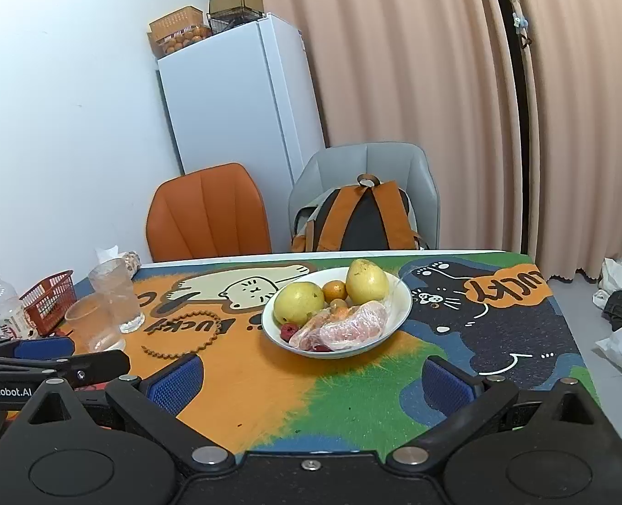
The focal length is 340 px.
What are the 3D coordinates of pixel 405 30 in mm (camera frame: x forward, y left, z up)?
(1299, -435, 1040)

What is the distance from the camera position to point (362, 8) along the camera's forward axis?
1307 mm

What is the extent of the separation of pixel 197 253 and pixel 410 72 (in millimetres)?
1240

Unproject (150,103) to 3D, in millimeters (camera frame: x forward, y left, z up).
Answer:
(1218, 666, 635)

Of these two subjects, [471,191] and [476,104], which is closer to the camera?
[476,104]

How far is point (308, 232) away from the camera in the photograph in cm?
96.1

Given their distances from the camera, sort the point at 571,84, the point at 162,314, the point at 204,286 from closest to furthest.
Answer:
the point at 162,314, the point at 204,286, the point at 571,84

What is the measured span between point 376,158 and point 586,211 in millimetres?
1289

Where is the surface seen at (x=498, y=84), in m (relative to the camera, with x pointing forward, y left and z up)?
(1.276, -0.864, 0.795)

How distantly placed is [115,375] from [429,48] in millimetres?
1671

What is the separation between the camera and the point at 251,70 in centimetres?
114.4

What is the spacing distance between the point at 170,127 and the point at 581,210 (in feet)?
6.708

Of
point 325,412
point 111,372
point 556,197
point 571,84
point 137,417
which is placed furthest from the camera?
point 556,197

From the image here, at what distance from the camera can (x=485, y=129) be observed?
1.407 metres

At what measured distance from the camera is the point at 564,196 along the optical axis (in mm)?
1359

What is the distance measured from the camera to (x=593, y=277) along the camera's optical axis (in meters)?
1.459

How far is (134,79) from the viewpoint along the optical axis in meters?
1.122

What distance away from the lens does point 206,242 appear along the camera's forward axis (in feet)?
4.295

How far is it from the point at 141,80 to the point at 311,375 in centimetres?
134.9

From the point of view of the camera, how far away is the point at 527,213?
1.502 m

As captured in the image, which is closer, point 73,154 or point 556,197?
point 73,154

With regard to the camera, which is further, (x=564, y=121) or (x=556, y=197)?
(x=556, y=197)

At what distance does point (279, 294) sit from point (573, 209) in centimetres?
168.9
